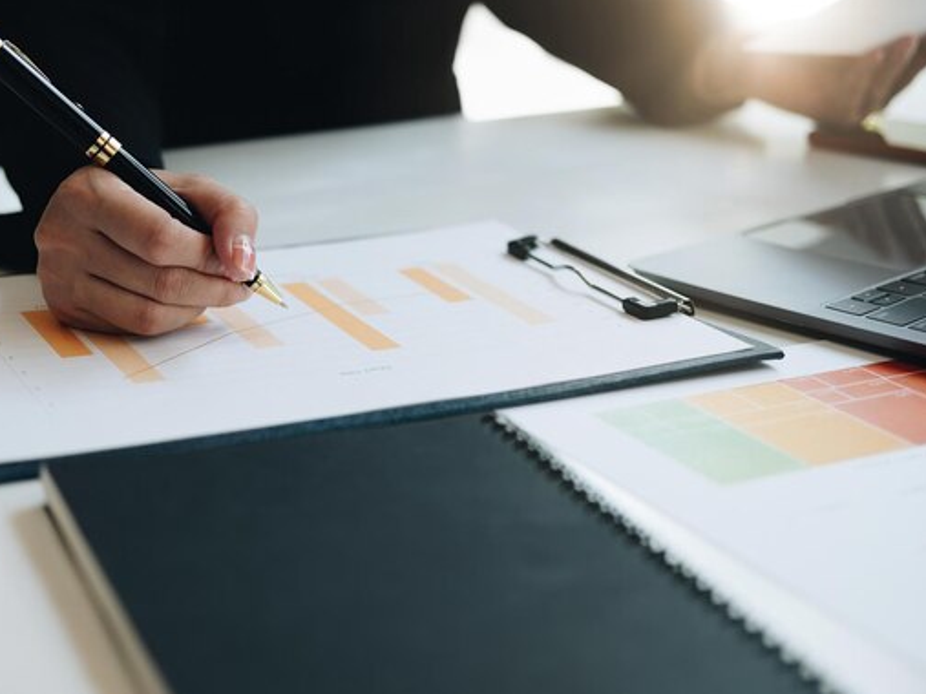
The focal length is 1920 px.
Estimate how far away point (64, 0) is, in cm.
81.4
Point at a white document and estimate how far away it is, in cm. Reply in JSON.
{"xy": [267, 347], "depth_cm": 65.0}
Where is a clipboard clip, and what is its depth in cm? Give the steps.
Pixel: (629, 305)
Edge pixels: (512, 240), (693, 315)
Apparent size = √((693 - 512)² + (315 - 240)²) = 196 px
Actual size ≈ 7.1 cm
Depth = focal length × actual size / apparent size = 1920 × 7.1 / 196 = 69.6 cm
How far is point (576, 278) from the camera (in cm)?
72.5
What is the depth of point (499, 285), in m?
0.717
